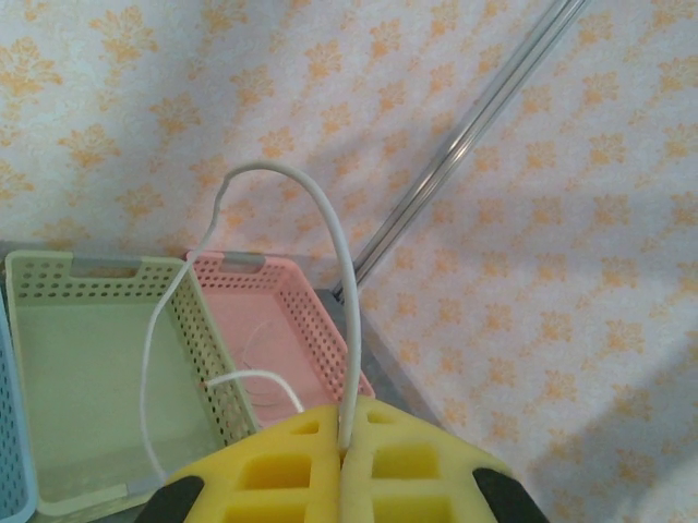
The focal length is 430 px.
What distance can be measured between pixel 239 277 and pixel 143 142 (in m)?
0.294

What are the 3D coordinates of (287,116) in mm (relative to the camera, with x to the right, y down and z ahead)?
(-74, -191, 558)

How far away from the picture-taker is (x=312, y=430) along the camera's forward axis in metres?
0.077

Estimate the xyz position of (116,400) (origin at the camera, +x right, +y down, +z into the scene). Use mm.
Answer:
(-262, 159, 490)

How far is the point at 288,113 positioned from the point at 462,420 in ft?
1.997

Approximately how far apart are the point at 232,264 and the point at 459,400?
1.565ft

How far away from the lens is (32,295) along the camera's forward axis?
50.9cm

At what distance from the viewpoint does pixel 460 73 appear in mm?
676

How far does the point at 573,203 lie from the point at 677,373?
27.8 centimetres

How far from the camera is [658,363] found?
59.6cm

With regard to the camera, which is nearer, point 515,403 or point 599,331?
point 599,331

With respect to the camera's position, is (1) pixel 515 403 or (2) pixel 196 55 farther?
(1) pixel 515 403

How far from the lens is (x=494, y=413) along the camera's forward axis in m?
0.747

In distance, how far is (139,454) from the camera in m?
0.462

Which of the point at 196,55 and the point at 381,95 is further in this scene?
the point at 381,95

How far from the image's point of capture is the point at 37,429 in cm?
42.5

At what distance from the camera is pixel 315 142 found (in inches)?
24.39

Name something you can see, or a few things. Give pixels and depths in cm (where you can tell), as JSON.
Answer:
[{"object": "baskets", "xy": [208, 338], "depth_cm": 55.1}, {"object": "whitish cable", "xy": [351, 294]}]
